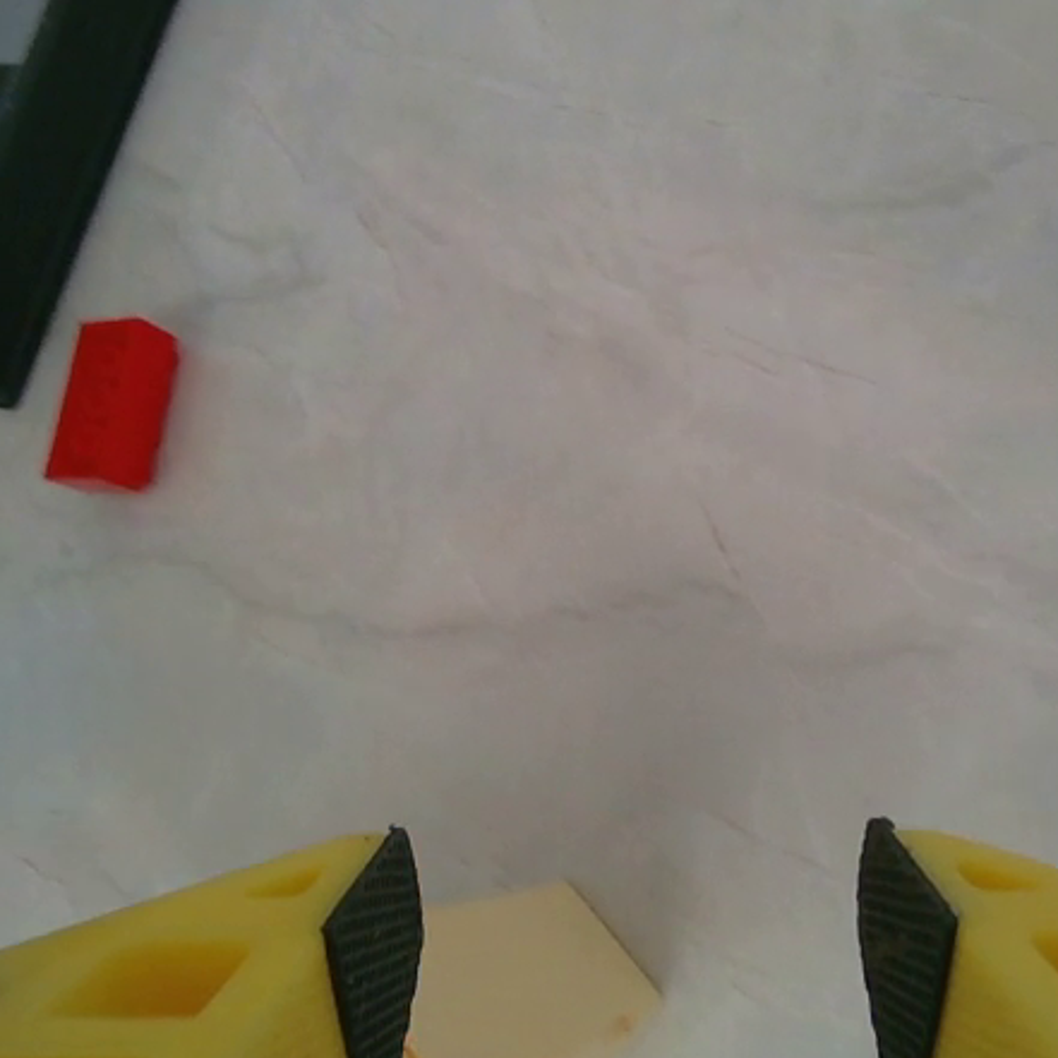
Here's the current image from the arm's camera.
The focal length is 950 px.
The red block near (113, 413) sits 34 centimeters from the camera.
